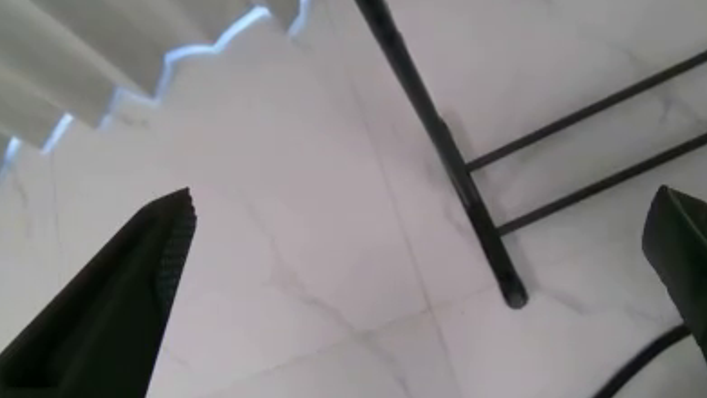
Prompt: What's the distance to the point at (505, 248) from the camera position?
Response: Maybe 102.6 centimeters.

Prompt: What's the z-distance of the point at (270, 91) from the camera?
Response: Looks like 136.6 centimeters.

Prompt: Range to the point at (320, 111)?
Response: Its depth is about 129.8 centimeters.

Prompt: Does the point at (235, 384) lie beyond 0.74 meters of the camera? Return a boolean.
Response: True

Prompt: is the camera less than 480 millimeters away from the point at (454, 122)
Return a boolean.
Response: False

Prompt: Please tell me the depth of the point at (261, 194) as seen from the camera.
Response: I'd estimate 127.0 centimeters.

